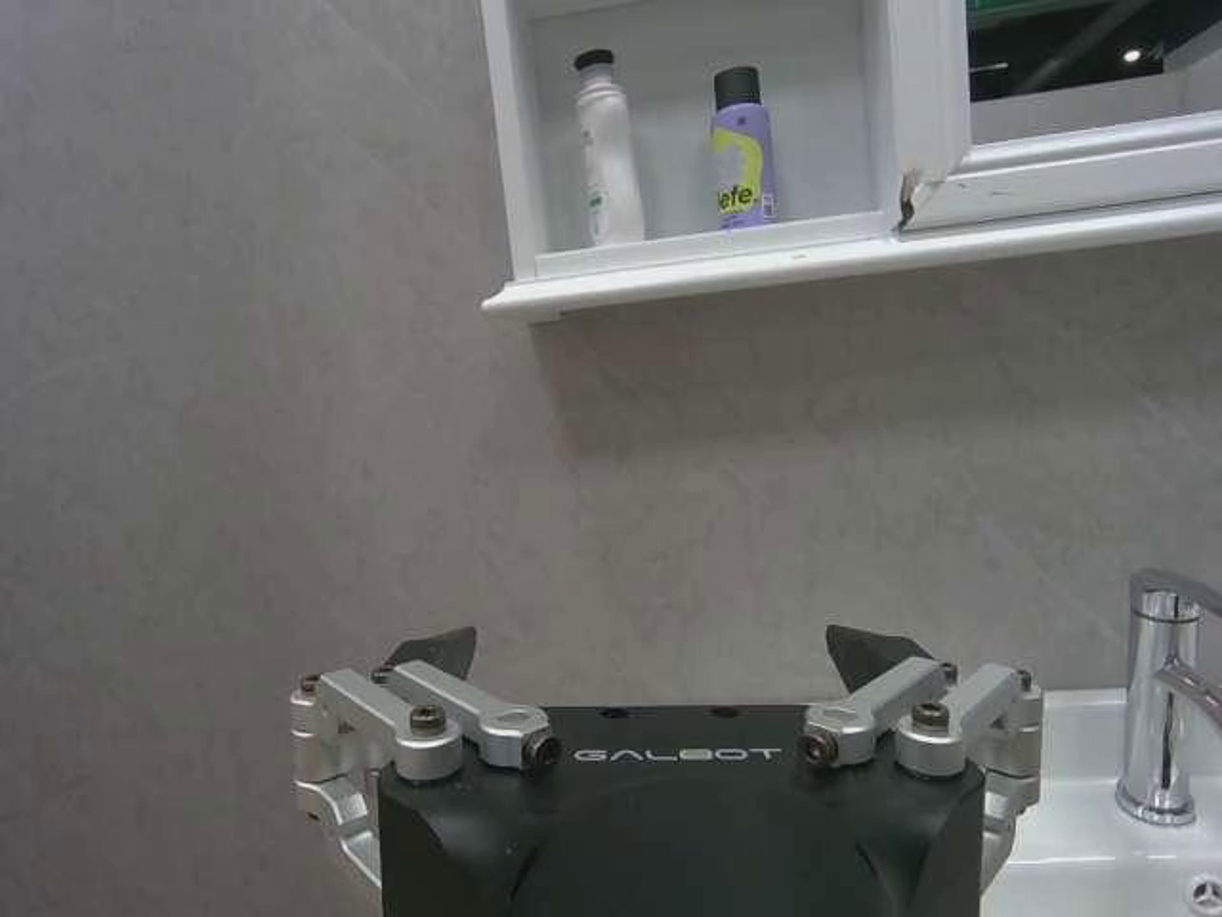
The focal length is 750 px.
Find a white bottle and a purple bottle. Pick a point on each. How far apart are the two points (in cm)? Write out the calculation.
White bottle: at (604, 149), depth: about 56.3 cm
Purple bottle: at (741, 148), depth: about 55.1 cm
Offset in the image plane: about 10.1 cm
Depth offset = 56.3 - 55.1 = 1.2 cm
Distance = sqrt(offset in the image plane^2 + depth offset^2) = sqrt(10.1^2 + 1.2^2) = 10.2 cm
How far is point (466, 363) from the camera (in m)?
0.679
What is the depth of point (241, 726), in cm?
77.2
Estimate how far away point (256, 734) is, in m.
0.771
